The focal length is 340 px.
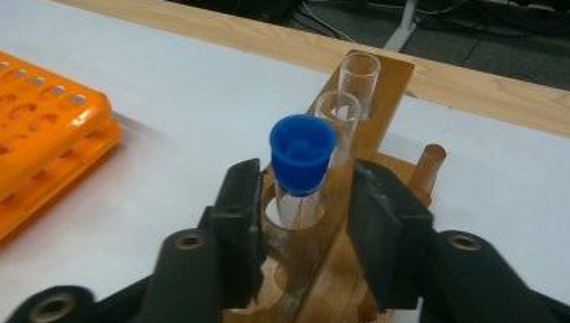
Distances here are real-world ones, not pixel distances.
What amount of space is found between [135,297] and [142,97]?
0.27 meters

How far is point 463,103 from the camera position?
317 mm

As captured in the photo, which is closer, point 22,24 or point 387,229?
point 387,229

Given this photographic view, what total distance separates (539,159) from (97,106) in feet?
1.01

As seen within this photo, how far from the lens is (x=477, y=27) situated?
1.62m

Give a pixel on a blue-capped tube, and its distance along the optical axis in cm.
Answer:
(300, 166), 6.7 cm

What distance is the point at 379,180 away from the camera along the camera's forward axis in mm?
88

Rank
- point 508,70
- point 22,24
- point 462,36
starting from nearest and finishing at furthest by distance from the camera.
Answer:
point 22,24
point 508,70
point 462,36

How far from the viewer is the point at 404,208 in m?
0.07

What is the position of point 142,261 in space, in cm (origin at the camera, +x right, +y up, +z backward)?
(-8.5, -5.9, -19.5)

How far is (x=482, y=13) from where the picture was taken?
169.8cm

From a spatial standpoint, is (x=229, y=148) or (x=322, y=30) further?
(x=322, y=30)

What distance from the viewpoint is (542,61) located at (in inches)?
56.28

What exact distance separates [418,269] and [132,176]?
8.51 inches

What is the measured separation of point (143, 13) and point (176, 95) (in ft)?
0.75

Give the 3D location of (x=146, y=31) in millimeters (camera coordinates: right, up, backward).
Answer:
(-157, 147, -379)

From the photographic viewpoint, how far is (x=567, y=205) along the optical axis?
21.8cm

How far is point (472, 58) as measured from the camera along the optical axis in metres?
1.45
